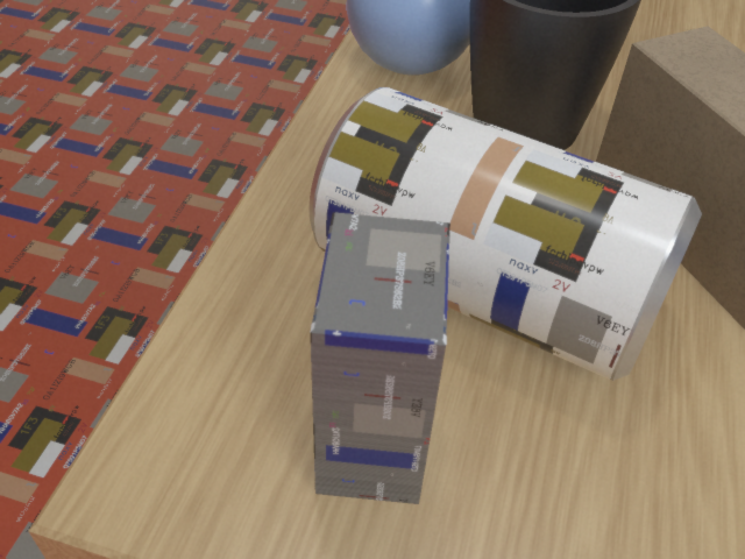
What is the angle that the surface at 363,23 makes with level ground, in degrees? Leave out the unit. 89
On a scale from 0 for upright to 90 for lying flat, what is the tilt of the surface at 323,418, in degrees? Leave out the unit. 0
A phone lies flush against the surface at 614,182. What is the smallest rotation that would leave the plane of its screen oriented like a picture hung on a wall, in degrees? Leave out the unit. 80
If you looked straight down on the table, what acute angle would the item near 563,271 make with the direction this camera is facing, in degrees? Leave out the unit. 62
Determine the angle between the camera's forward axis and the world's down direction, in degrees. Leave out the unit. 43
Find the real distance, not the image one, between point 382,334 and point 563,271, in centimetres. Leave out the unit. 8.1
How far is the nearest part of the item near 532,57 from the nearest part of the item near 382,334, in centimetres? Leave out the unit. 13.1
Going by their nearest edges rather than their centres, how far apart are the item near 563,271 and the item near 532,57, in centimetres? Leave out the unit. 4.4
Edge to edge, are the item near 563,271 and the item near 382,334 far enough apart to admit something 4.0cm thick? no
